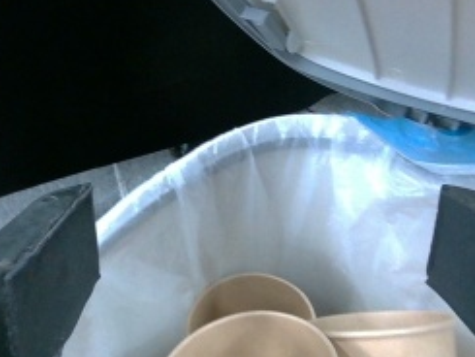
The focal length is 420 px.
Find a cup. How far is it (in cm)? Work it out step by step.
Pixel: (245, 292)
Endpoints: (194, 306), (303, 293)
Size in pixels = sqrt((303 - 194)**2 + (306 - 293)**2) = 110 px
Actual size ~ 6.6 cm
Distance = focal length * actual size / size in pixels = 420 * 6.6 / 110 = 25.2 cm
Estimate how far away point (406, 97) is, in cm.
19.5
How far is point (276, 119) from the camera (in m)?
0.227
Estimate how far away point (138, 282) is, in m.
0.198
